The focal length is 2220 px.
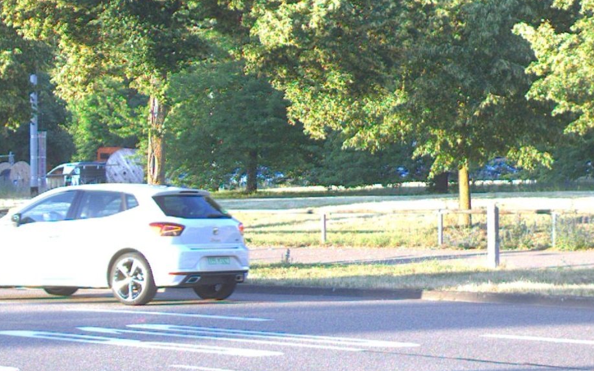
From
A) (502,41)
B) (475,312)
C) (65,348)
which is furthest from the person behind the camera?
(502,41)

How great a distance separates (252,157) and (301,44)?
1820 inches

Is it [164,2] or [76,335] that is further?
[164,2]

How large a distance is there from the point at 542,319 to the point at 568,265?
941 cm

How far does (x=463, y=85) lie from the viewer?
3819 centimetres

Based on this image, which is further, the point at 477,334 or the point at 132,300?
the point at 132,300

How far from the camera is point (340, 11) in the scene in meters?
31.8

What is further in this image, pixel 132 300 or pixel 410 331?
pixel 132 300

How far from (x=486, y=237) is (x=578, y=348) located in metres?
18.2

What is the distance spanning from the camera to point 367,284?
94.9 feet

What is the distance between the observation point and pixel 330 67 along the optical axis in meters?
33.5

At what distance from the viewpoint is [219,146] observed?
261ft

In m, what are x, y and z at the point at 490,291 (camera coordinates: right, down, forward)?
(2.37, 1.29, 27.16)

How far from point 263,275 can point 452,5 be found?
8.33 metres

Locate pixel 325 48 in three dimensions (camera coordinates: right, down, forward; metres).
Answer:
(0.45, -2.12, 34.60)

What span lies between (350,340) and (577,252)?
1561 centimetres

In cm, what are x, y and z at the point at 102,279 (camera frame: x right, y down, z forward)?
(-233, 112, 2657)

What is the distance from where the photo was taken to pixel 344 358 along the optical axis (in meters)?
18.4

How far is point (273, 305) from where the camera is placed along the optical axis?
25536 mm

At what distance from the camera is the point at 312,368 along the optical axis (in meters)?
17.5

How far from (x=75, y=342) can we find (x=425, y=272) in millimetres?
12126

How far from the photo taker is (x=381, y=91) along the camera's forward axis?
112 ft

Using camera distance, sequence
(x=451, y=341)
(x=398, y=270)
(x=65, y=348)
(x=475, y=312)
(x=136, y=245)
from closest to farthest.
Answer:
1. (x=65, y=348)
2. (x=451, y=341)
3. (x=475, y=312)
4. (x=136, y=245)
5. (x=398, y=270)
